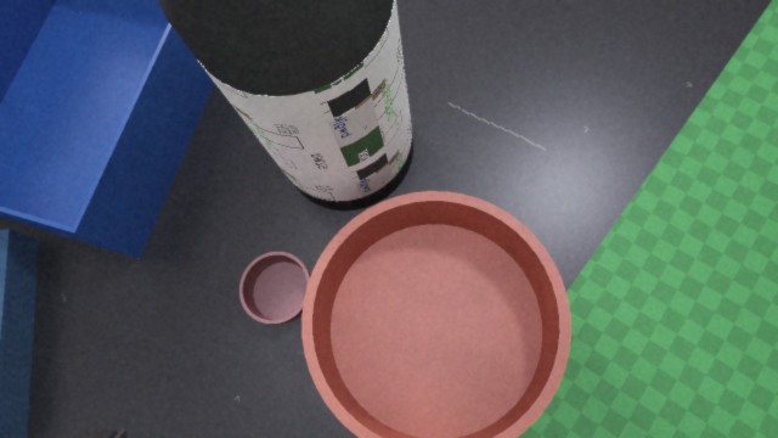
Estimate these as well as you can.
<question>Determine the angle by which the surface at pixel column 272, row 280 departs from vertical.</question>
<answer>Roughly 90 deg</answer>
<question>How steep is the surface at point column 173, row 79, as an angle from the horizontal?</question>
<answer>Roughly 90 deg</answer>
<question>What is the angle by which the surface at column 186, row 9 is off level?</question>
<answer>Roughly 62 deg</answer>
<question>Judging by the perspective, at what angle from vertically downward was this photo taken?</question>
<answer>Roughly 18 deg</answer>
